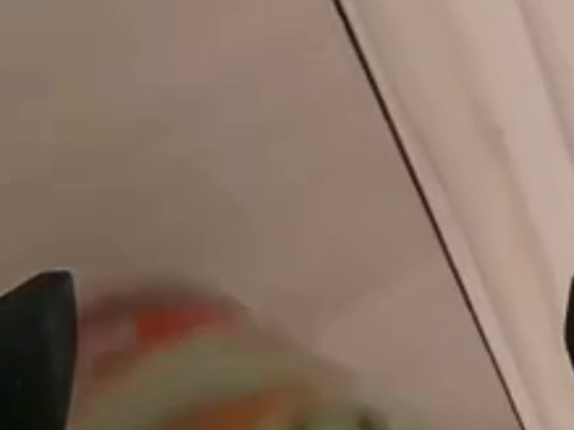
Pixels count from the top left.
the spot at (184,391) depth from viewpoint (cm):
12.7
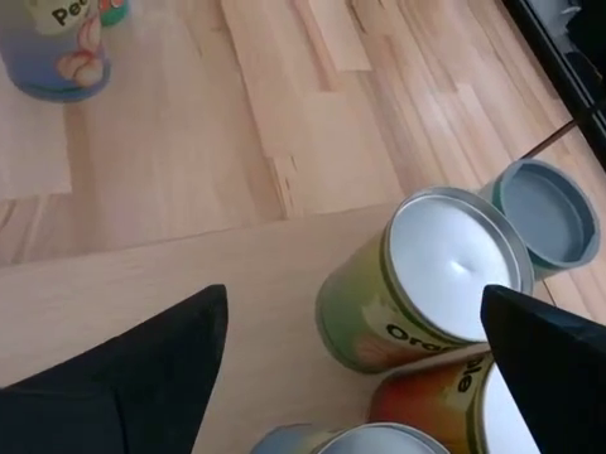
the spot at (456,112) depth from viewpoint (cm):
41.9
